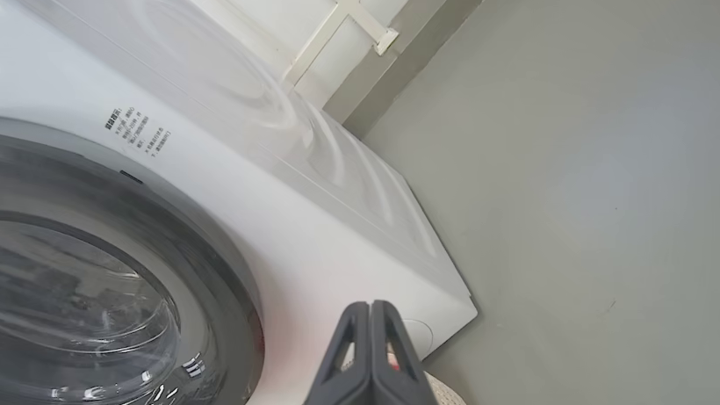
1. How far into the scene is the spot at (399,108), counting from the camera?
around 45.4 in
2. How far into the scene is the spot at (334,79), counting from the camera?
around 50.1 in
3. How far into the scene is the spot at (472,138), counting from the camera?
around 32.4 in
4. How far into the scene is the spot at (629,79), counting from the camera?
around 24.1 in
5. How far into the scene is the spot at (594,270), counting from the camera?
around 19.2 in
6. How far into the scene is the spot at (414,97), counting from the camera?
around 44.2 in
